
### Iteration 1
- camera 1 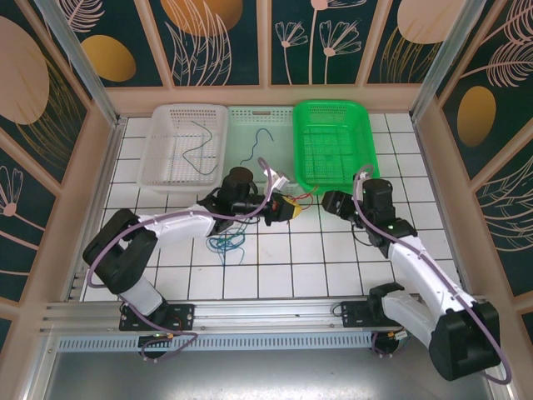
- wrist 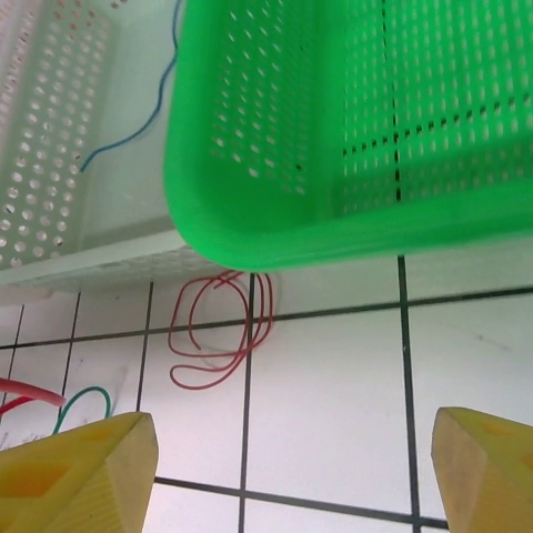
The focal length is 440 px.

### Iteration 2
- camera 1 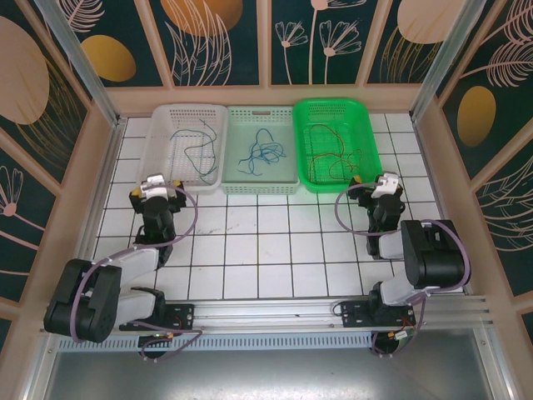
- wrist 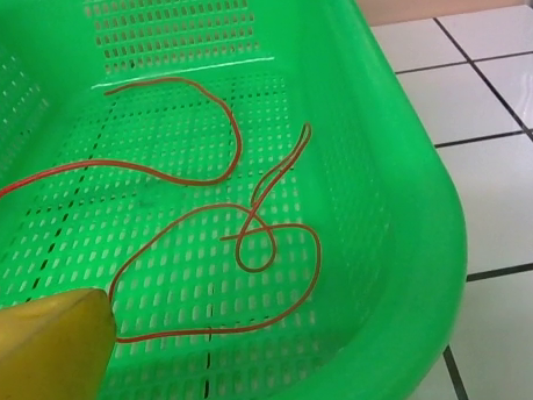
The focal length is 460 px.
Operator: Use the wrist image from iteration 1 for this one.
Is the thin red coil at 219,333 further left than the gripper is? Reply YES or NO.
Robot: YES.
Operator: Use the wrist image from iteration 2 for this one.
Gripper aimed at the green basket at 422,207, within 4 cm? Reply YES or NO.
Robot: YES.
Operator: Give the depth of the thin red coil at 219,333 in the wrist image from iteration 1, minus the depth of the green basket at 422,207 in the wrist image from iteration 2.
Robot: 16.7 cm.
